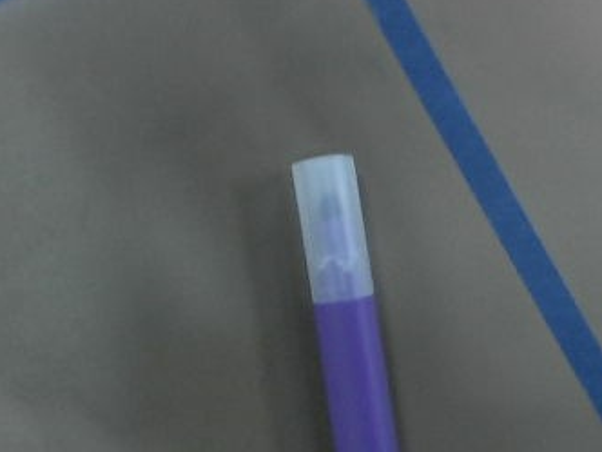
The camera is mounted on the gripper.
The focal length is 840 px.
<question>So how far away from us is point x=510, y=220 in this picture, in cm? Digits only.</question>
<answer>22.2</answer>
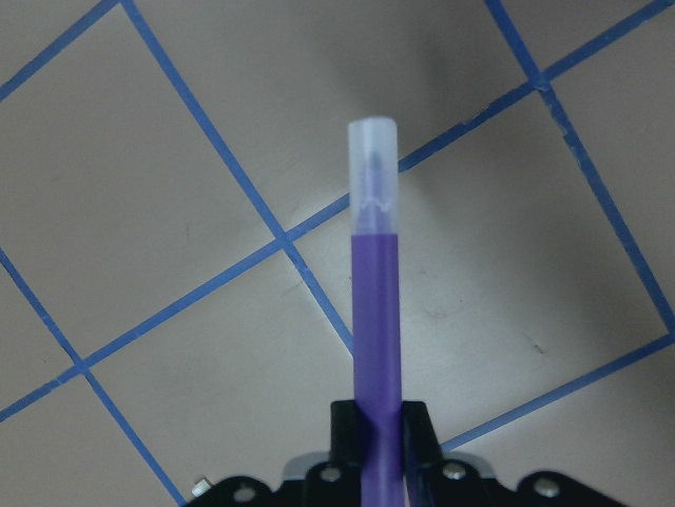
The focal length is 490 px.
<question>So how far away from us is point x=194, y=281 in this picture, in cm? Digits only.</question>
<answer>44.5</answer>
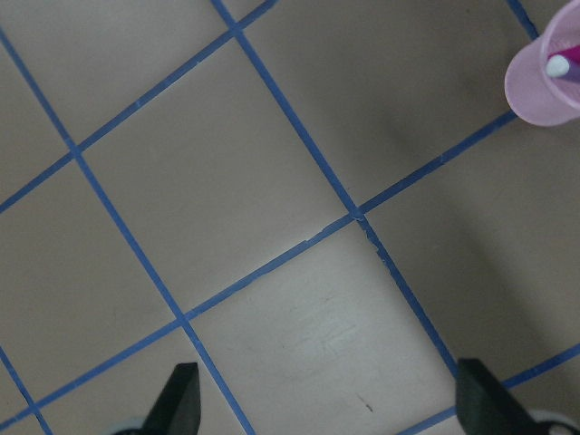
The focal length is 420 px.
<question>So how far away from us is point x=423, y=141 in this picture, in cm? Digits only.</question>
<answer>47.9</answer>
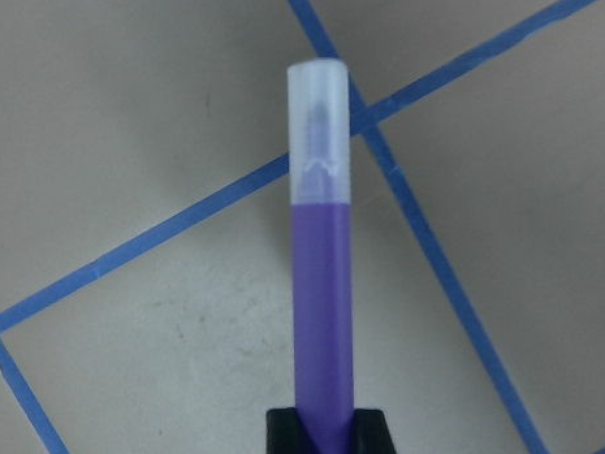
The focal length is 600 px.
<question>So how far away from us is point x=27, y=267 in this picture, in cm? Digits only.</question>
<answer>34.1</answer>
